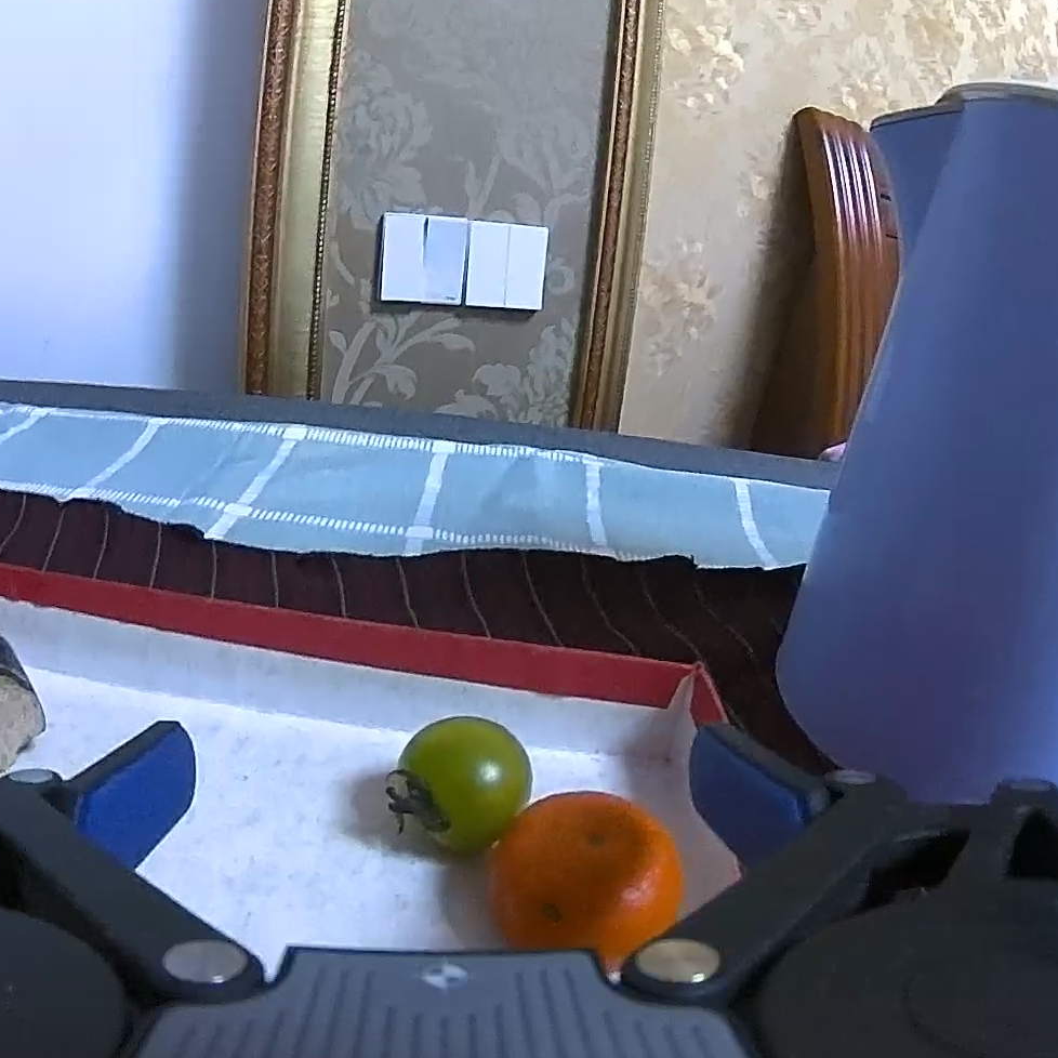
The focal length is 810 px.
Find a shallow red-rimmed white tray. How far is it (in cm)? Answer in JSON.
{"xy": [295, 709], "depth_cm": 24.0}
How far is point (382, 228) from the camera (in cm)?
76.4
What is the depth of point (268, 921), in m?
0.168
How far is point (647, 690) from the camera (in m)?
0.232
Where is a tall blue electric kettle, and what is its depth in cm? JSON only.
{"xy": [999, 577], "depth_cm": 19.6}
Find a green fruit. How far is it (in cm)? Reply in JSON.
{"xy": [464, 777], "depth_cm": 18.5}
